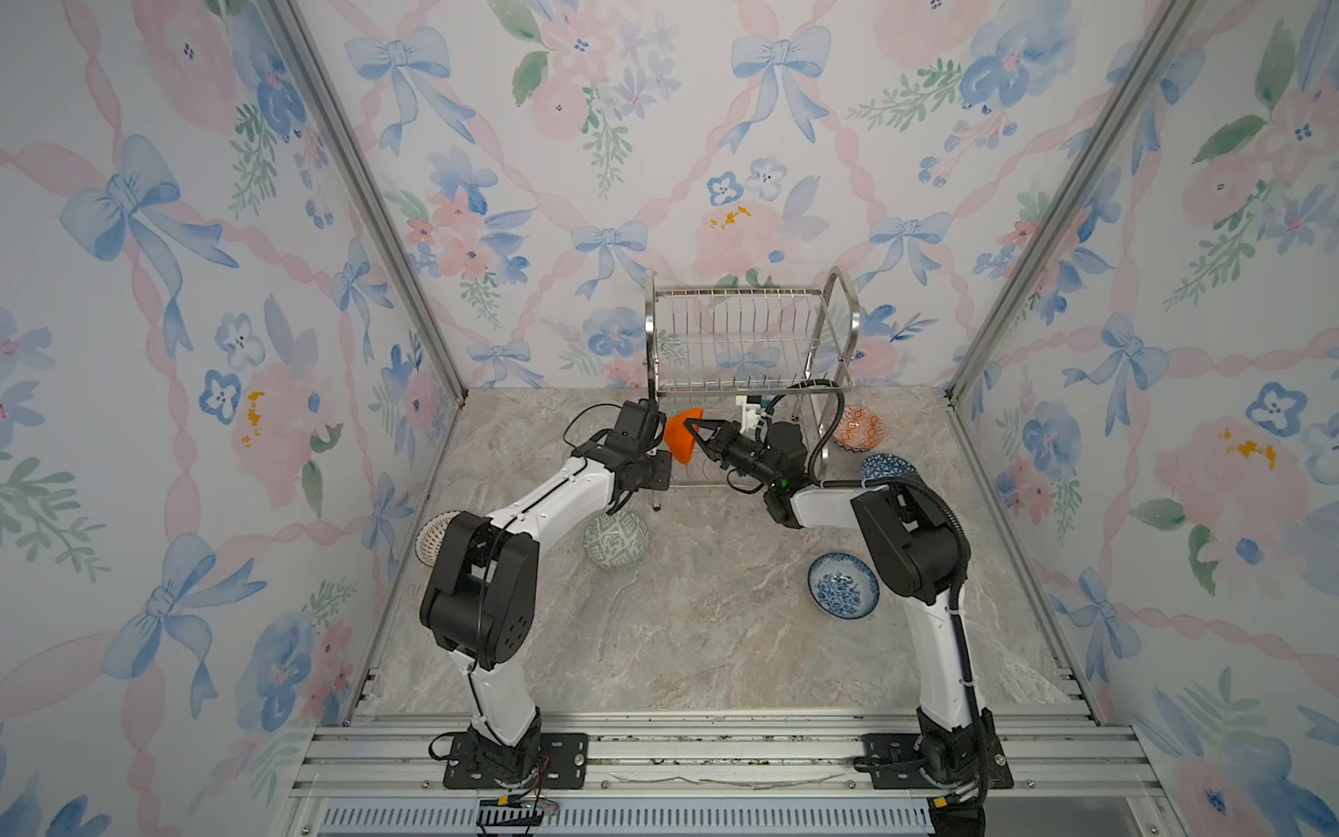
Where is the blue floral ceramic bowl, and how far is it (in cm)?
(842, 585), 91.5 cm
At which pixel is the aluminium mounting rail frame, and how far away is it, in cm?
(643, 783), 74.3 cm
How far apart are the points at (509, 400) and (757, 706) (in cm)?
83.0
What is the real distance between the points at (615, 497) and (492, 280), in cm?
60.7
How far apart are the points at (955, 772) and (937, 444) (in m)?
0.65
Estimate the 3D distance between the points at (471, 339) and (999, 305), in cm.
110.9
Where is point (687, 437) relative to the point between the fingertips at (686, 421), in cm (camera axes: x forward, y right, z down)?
-1.2, 0.1, 2.9
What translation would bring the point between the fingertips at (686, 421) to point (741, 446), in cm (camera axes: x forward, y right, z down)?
-6.2, 9.3, 4.4
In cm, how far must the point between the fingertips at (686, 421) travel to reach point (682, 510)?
18.9
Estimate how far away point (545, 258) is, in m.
1.00
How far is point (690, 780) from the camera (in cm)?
74.3
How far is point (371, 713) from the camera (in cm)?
81.0
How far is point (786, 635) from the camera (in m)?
0.88
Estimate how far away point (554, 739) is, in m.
0.77
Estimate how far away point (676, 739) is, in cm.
79.2
